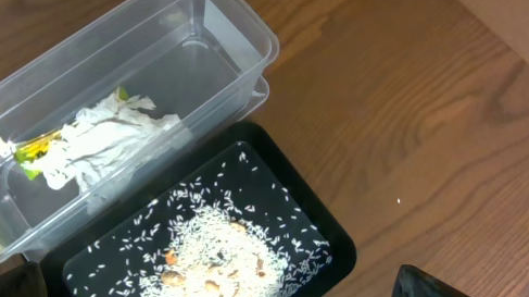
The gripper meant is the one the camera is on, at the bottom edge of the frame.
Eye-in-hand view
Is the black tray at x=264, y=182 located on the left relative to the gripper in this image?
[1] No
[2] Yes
[1] No
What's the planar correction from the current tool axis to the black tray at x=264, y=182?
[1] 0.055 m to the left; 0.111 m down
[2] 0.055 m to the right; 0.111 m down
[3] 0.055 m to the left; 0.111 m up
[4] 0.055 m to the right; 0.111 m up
[2] 0.055 m to the right; 0.111 m down
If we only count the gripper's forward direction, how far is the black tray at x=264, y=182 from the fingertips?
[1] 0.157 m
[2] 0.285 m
[2] 0.285 m
